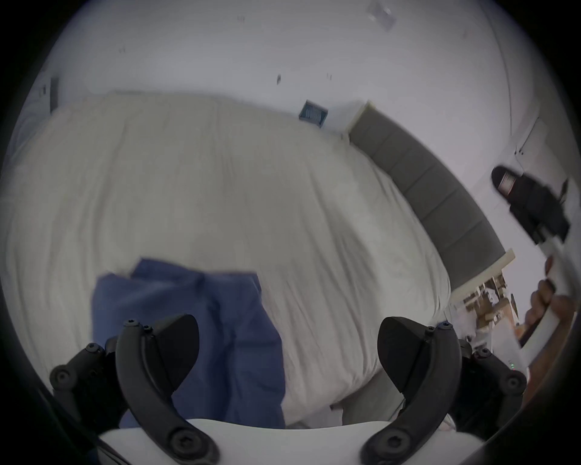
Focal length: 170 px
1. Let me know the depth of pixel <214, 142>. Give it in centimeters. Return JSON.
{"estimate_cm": 37}
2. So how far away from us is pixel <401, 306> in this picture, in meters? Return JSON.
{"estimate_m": 0.34}
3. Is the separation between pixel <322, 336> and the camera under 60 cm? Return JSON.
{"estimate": true}
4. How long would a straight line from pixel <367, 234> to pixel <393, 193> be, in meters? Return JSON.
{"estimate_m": 0.40}
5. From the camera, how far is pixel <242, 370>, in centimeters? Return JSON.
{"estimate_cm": 15}
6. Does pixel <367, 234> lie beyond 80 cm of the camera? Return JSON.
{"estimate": false}
